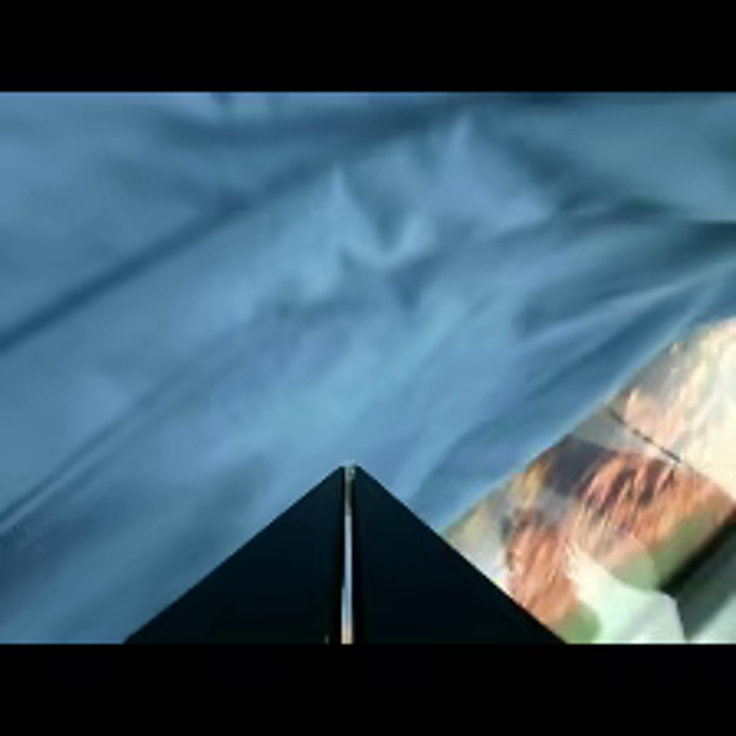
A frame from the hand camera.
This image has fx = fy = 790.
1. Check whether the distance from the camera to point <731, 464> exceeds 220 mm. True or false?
True
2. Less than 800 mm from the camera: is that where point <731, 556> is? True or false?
True
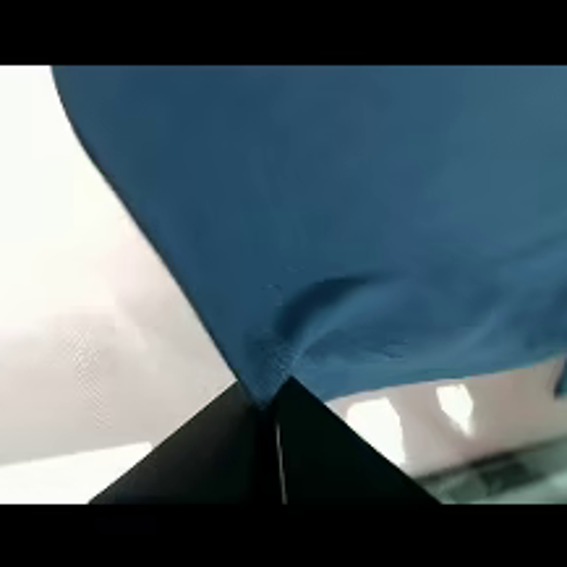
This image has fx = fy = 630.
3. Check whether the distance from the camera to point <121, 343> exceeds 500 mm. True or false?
False
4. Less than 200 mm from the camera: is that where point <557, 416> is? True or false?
False
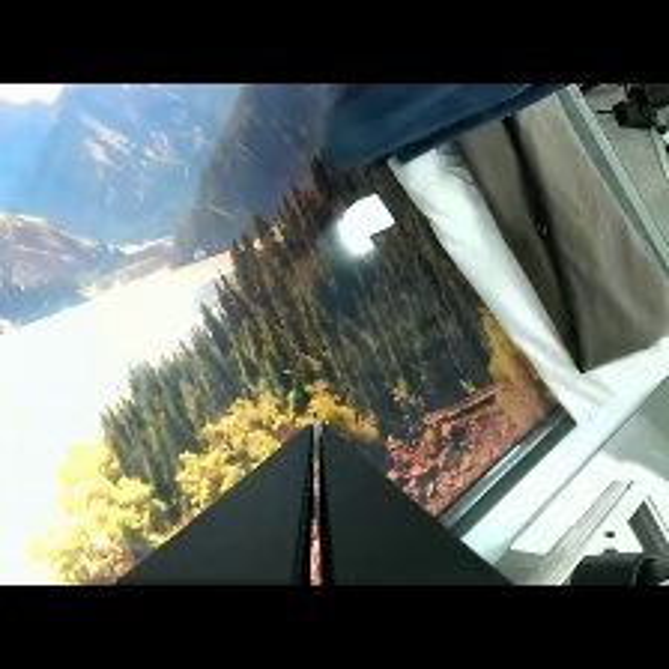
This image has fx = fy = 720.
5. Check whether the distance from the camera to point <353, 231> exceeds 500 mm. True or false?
True
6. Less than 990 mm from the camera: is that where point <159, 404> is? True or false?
True
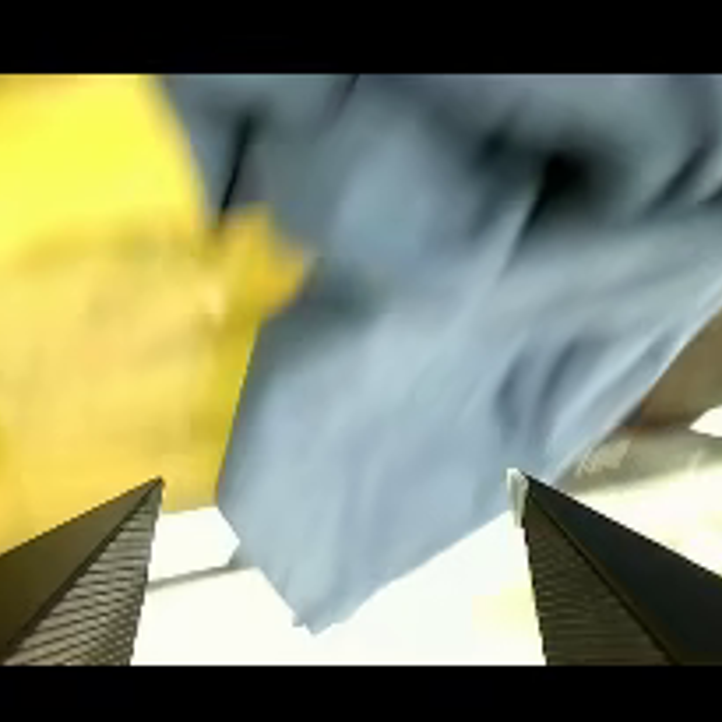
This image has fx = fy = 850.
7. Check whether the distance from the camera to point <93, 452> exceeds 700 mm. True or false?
False
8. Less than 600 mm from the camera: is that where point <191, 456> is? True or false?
True
